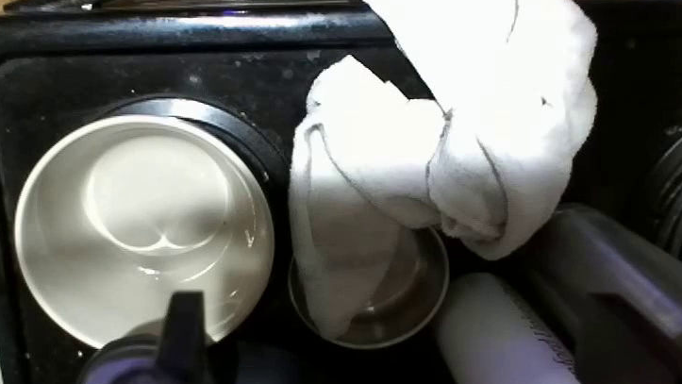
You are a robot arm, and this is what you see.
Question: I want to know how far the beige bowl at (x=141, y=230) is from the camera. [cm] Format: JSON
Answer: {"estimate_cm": 48.3}

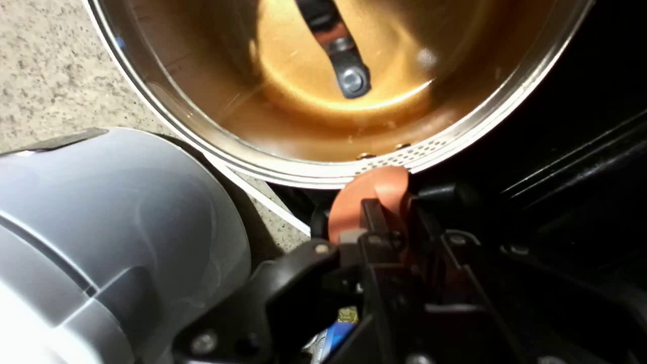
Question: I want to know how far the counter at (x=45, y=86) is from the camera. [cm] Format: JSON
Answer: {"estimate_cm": 42.2}

